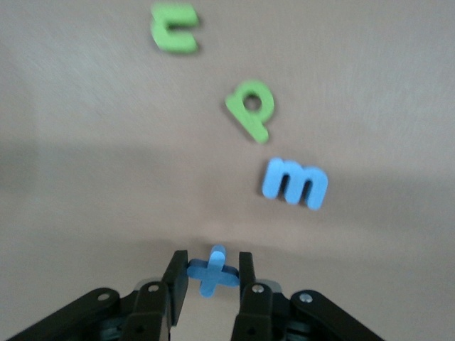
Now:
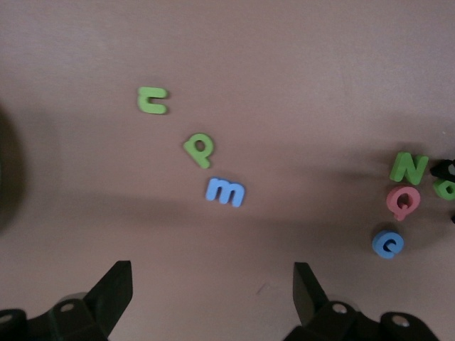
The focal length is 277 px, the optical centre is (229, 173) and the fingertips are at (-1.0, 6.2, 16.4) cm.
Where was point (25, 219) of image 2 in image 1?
out of view
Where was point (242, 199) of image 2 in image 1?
[323, 195]
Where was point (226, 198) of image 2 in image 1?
[297, 194]
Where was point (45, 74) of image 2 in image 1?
out of view
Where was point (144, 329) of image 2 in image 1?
out of view
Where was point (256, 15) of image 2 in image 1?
out of view
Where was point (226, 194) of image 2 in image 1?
[297, 187]
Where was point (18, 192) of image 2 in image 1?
out of view
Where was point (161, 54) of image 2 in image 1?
out of view
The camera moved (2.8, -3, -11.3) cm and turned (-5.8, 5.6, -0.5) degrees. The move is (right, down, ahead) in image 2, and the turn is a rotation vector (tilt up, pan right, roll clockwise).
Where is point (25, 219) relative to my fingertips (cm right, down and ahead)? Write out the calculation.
In image 1: out of view, so can't triangulate
Depth ≈ 28.0 cm
Right of the camera ≈ -20.9 cm
Down from the camera ≈ 4.7 cm
Offset = (right, down, depth) − fingertips = (-20.9, 4.7, 28.0) − (-1.0, 6.2, 16.4) = (-19.9, -1.5, 11.6) cm
If I closed now, would that point be between the fingertips? no
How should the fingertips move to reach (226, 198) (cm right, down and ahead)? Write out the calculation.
In image 1: (297, 194)
Lens distortion: small
Without the rotation = (297, 194) rotated by (5.8, -5.6, 0.5) degrees = (269, 166)
Shift in x = 269 − 226 = 43 px
Pixels from centre = 269 − 229 = 40 px
Depth = (focal length × move right − pixels from centre × move ahead) ÷ shift = (277 × 2.8 − 40 × (-11.3)) ÷ 43 = (775.6 − (-452)) ÷ 43 = 1227.6 ÷ 43 = 28.5 cm
Right of the camera = (x − centre x) × depth ÷ focal length = (226 − 229) × 28.5 ÷ 277 = -0.3 cm
Down from the camera = (y − centre y) × depth ÷ focal length = (198 − 173) × 28.5 ÷ 277 = 2.6 cm
Offset = (right, down, depth) − fingertips = (-0.3, 2.6, 28.5) − (-1.0, 6.2, 16.4) = (0.7, -3.6, 12.1) cm
If I closed now, would that point be between the fingertips? no
